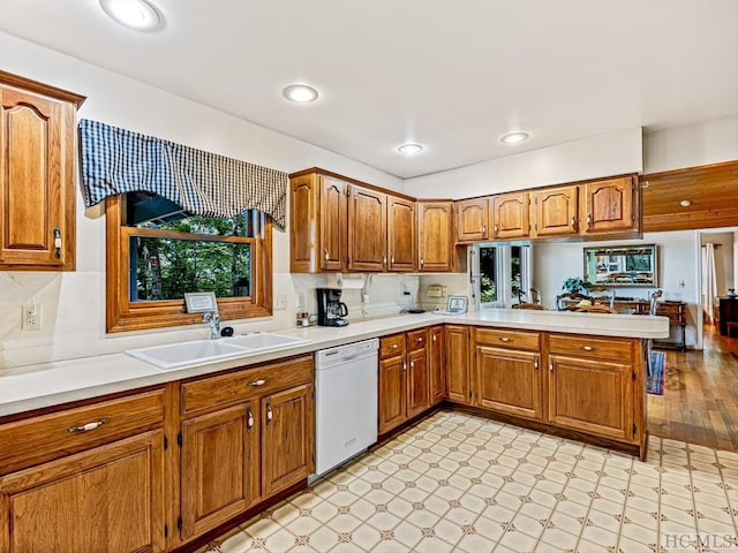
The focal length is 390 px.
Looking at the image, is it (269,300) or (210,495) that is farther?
(269,300)

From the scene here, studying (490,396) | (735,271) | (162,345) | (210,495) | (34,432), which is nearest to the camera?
(34,432)

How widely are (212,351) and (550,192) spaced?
2.98 m

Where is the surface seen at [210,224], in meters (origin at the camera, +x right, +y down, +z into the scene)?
(-1.08, -0.36, 2.63)

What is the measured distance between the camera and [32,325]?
1.84 meters

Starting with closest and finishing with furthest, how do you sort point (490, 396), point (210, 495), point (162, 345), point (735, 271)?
point (210, 495) → point (162, 345) → point (490, 396) → point (735, 271)

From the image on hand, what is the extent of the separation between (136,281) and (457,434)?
257 centimetres

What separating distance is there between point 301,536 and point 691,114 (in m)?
3.60

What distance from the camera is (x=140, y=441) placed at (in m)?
1.61

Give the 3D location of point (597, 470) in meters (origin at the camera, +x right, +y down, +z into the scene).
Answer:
(1.50, 1.28, 2.54)

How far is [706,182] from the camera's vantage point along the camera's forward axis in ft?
12.5

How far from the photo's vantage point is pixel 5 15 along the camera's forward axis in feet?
5.53

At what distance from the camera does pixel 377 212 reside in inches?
135

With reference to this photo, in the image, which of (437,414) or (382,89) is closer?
(382,89)

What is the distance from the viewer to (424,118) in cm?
276

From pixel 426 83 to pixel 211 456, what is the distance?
2317mm

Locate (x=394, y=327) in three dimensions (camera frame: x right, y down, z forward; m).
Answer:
(0.20, 0.40, 3.00)

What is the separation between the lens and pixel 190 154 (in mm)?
2398

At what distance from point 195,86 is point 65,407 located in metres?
1.83

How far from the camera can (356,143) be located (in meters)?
3.26

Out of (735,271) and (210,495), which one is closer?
(210,495)

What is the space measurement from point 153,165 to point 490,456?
289 cm

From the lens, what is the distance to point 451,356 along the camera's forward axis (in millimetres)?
3562
